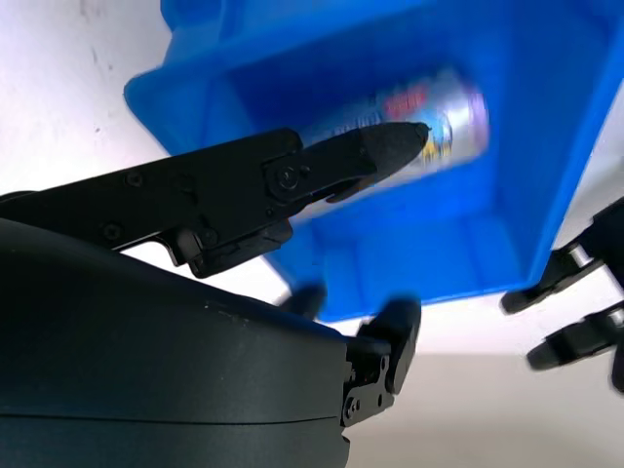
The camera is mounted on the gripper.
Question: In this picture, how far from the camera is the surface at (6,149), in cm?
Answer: 23.9 cm

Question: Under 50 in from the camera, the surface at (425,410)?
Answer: yes

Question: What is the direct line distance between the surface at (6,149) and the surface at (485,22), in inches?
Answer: 11.2 in

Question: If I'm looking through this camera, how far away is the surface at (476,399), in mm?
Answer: 611 mm

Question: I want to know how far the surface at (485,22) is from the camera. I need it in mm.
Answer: 179 mm

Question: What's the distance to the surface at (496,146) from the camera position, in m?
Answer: 0.249 m

